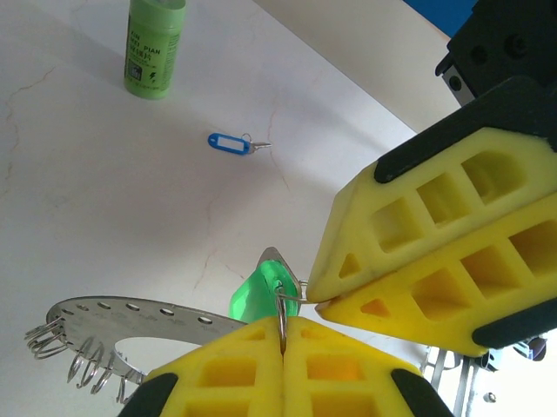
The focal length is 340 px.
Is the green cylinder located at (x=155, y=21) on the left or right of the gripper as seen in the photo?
left

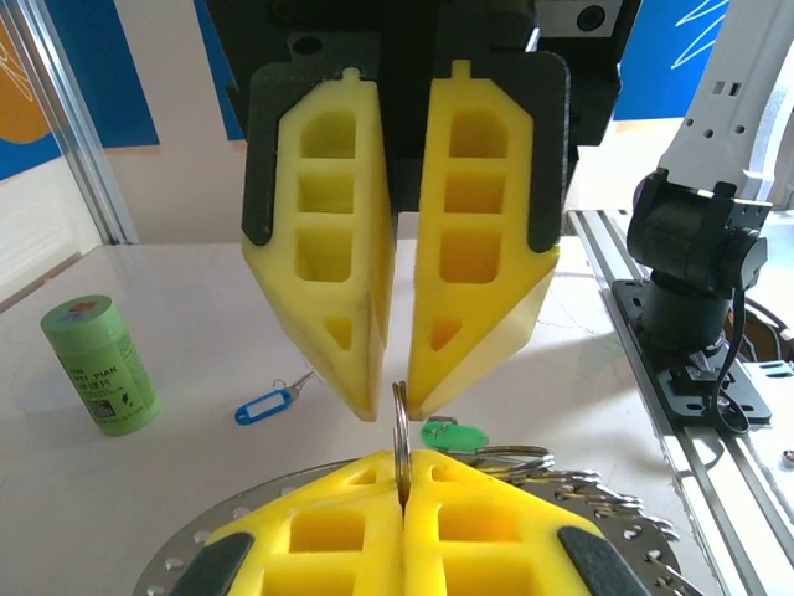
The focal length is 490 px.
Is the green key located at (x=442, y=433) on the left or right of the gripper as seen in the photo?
right

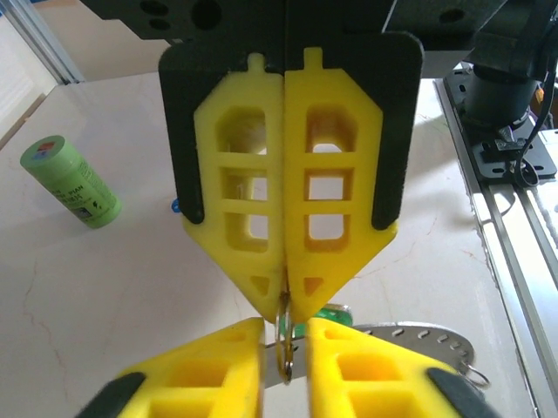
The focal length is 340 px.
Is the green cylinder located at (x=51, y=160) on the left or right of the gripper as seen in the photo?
left

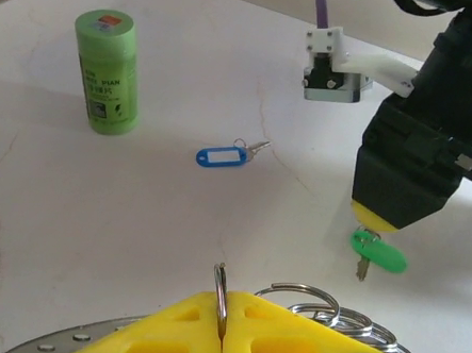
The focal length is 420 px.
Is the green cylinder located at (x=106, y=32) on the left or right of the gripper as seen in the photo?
left

